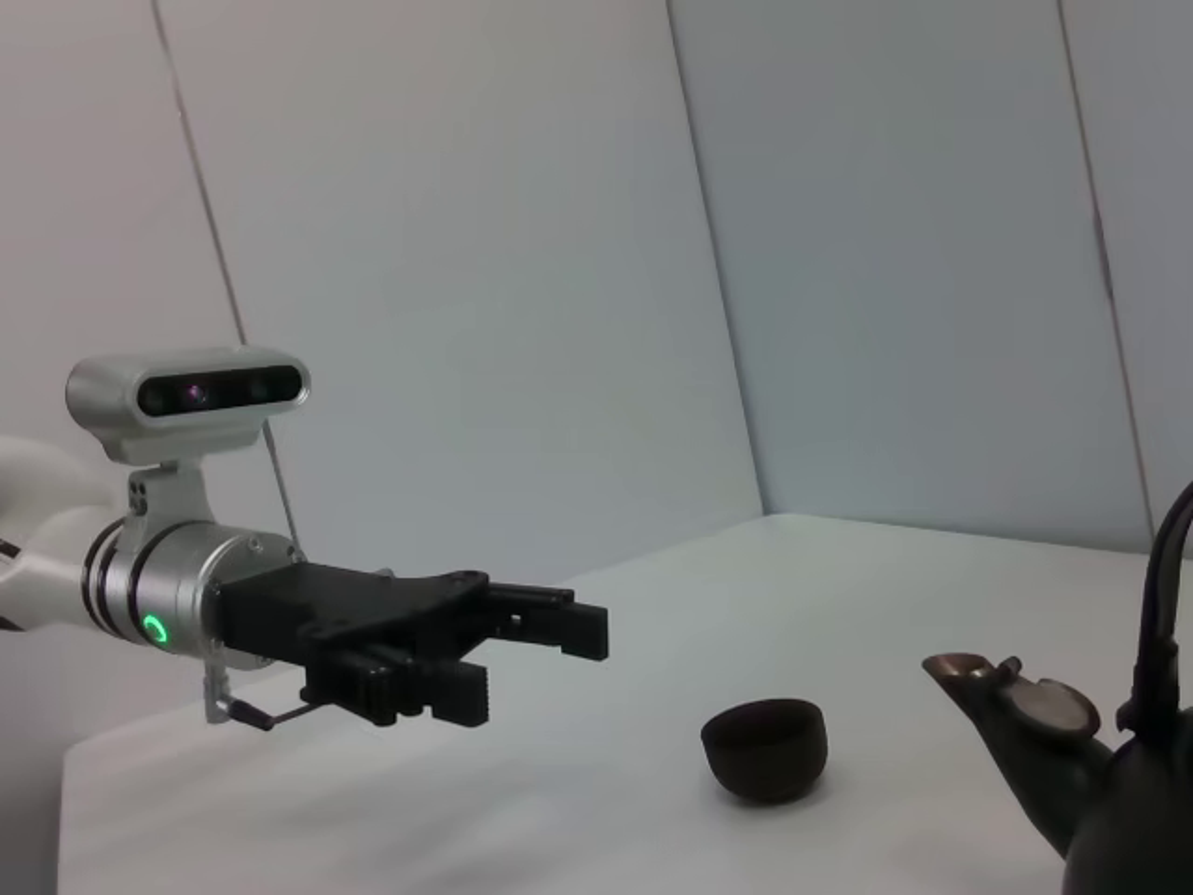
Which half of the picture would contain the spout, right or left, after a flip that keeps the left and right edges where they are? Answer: Right
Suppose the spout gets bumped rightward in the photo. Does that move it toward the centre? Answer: No
